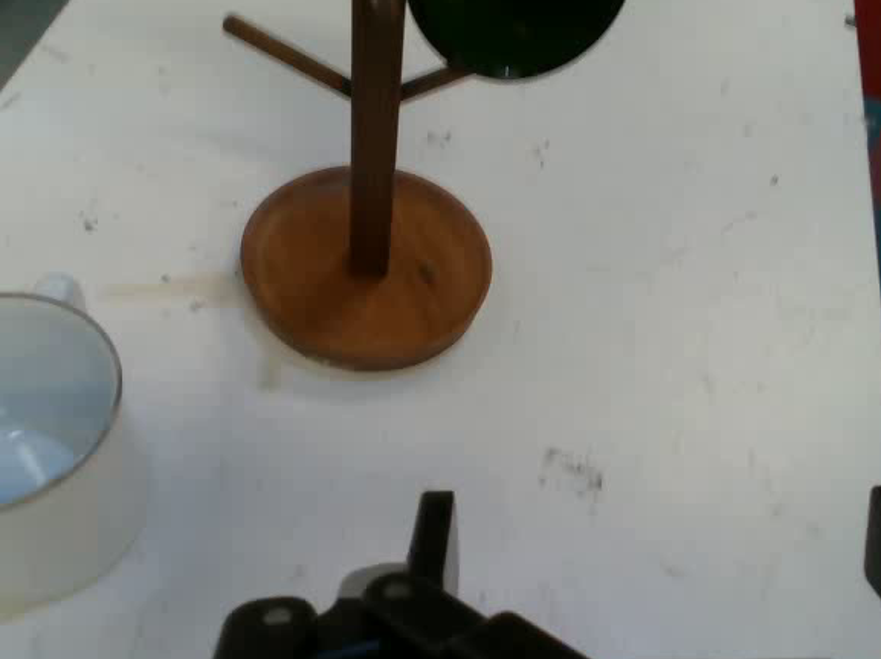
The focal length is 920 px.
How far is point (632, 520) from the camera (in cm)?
48.4
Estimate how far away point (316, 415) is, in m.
0.502
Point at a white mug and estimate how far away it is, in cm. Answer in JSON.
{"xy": [72, 482], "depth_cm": 36.2}
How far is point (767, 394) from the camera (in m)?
0.543
